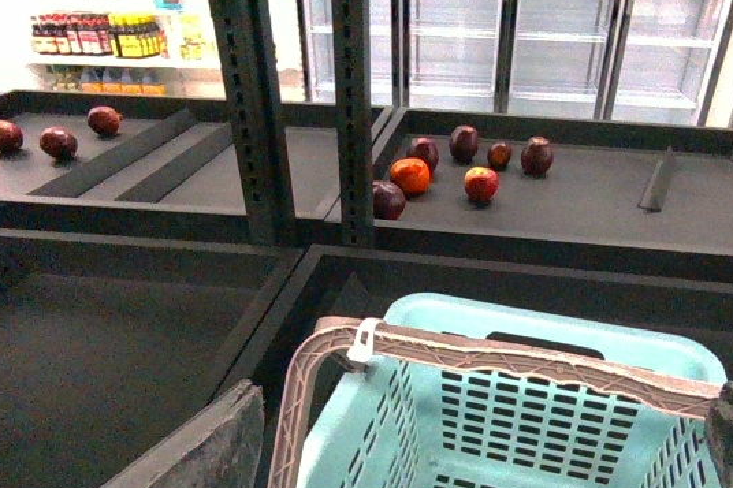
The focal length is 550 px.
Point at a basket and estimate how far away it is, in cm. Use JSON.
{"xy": [435, 464], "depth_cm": 56.9}
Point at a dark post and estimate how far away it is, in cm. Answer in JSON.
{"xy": [358, 220], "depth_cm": 83.2}
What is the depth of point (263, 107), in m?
0.766
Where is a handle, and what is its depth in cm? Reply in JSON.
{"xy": [356, 341], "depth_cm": 29.0}
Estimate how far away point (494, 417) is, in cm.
53.7
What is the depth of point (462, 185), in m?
1.343
